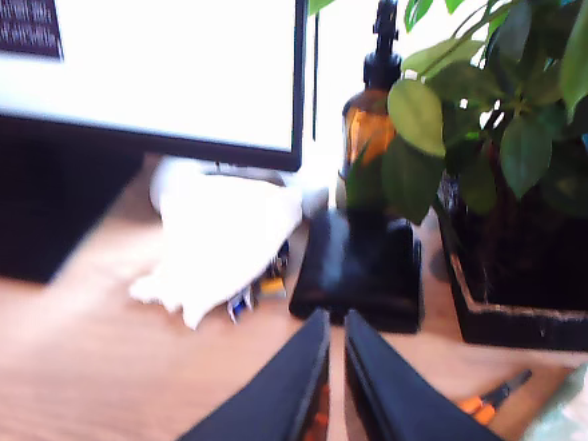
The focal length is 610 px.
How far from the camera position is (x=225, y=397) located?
398 mm

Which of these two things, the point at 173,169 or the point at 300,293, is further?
the point at 173,169

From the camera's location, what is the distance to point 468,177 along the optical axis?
39.1 cm

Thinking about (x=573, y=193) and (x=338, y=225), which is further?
(x=338, y=225)

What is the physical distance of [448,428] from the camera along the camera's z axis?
83mm

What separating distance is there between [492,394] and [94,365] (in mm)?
263

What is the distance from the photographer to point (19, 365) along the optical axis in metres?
0.420

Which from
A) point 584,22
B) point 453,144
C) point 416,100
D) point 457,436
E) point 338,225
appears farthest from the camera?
point 338,225

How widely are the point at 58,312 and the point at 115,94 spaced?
0.549 feet

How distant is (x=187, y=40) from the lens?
0.372m

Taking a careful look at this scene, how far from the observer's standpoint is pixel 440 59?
352 mm

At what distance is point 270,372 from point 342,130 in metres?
0.407

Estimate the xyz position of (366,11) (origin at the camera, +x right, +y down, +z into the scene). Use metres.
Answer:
(0.059, -0.169, 0.483)

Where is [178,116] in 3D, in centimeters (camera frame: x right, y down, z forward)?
(-7.6, -6.9, 40.4)

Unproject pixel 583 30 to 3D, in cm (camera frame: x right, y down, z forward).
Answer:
(8.3, -5.5, 16.9)

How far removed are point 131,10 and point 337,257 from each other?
0.226 m

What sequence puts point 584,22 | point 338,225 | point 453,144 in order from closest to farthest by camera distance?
1. point 584,22
2. point 453,144
3. point 338,225

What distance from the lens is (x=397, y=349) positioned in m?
0.427

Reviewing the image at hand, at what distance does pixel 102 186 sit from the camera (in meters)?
0.567

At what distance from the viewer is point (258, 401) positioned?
0.092 meters

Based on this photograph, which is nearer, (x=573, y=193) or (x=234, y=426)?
(x=234, y=426)

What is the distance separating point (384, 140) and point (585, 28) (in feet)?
0.955

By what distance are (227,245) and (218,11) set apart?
17.3 cm
